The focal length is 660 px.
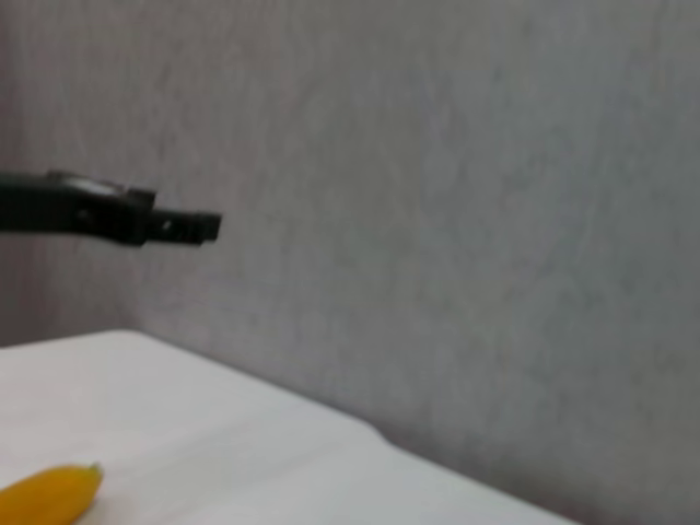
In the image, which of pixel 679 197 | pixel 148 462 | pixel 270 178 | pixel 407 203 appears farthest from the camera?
pixel 270 178

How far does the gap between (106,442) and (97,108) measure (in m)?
0.550

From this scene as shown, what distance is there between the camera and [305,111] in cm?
71.5

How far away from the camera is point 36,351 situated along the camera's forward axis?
80.9 cm

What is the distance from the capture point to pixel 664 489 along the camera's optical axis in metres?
0.519

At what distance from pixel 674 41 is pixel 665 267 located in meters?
0.168

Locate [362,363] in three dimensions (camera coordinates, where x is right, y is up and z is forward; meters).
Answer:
(0.006, -0.104, 0.692)

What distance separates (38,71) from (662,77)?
923 mm

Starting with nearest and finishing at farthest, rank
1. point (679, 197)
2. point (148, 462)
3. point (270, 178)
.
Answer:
point (679, 197), point (148, 462), point (270, 178)

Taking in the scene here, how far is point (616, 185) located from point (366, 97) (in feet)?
0.855

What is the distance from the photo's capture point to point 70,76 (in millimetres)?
992

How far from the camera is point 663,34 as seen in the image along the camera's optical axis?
498 millimetres

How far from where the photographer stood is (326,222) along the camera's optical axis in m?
0.709

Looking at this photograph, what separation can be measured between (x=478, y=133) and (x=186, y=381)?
1.402ft

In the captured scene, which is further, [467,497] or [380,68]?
[380,68]

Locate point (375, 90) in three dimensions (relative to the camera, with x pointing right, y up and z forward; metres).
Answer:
(0.018, 0.172, 0.657)

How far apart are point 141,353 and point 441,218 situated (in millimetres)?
442

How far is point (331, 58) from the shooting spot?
687mm

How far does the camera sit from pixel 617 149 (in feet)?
1.714

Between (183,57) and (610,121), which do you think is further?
(183,57)

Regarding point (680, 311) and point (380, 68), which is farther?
point (380, 68)

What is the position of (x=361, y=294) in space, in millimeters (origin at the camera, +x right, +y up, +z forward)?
(4, -32, 686)

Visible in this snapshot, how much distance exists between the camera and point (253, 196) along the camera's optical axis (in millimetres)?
776
